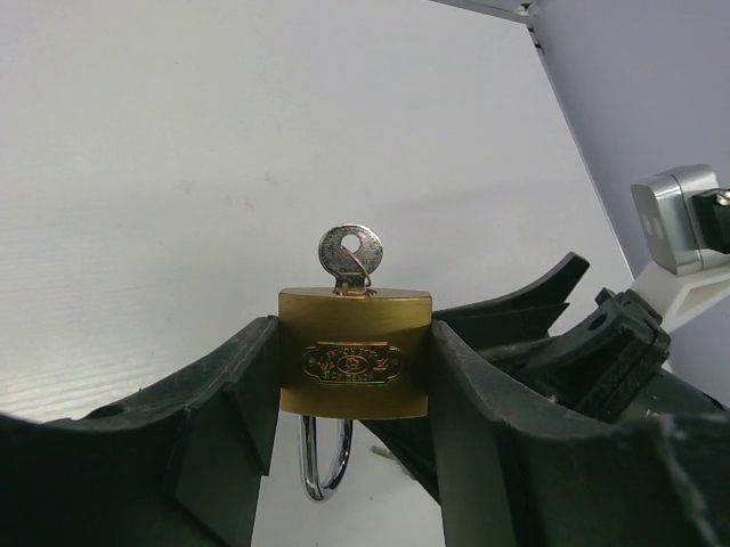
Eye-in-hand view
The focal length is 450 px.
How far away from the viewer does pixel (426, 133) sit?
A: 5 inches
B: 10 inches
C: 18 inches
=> C
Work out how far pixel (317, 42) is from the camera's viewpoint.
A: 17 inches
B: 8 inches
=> A
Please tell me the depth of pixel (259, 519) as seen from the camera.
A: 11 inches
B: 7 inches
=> A
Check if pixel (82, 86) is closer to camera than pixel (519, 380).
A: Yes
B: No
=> B
